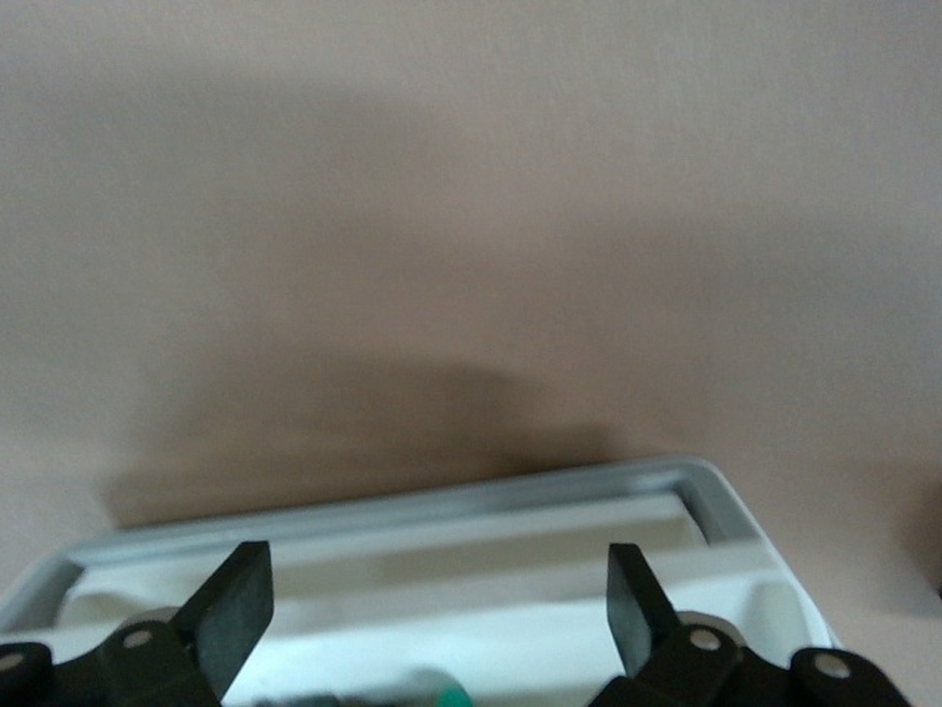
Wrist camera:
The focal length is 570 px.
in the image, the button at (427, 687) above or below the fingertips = below
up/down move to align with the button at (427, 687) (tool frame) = 7.0 cm down
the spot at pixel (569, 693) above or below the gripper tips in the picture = below
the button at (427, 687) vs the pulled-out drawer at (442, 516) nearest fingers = pulled-out drawer
